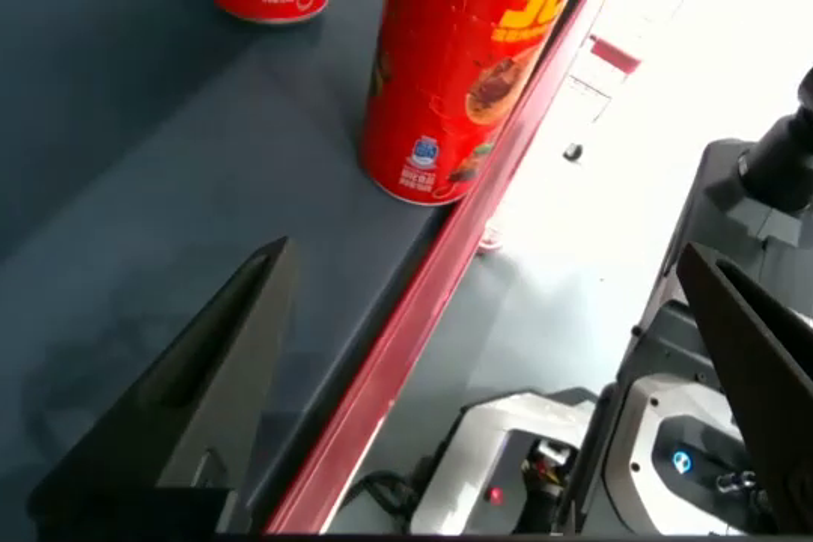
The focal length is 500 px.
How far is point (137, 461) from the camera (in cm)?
6.9
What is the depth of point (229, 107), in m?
0.25
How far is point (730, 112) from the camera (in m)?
1.89
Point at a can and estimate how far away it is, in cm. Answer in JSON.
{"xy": [459, 47], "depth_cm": 17.3}
